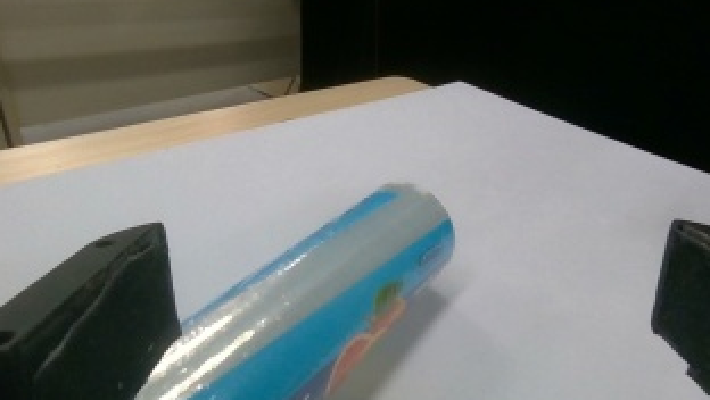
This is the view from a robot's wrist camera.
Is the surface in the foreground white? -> Yes, it's white.
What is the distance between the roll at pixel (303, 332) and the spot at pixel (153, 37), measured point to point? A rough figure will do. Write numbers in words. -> One thousand four hundred ninety-five millimetres
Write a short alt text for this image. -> A gripper's dark fingers on either side of a glossy blue and grey tube-shaped object on a white tabletop.
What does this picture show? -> A shiny blue and silver-grey cylindrical item lies on a white surface between two dark gripper fingers.
